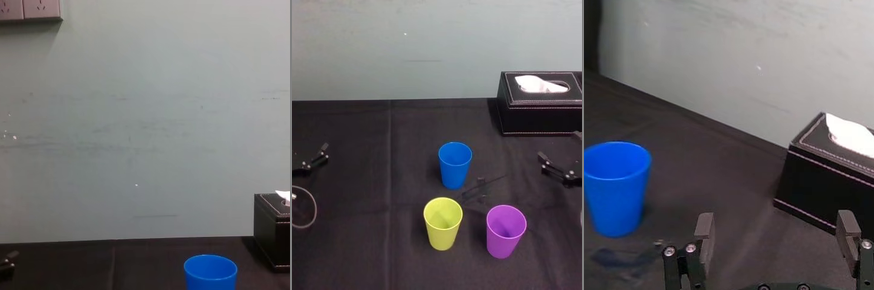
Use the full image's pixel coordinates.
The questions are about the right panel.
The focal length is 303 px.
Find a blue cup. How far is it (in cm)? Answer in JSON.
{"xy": [614, 185], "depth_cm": 26.3}
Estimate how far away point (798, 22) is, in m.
0.70
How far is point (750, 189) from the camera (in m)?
0.41
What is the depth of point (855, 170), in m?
0.32
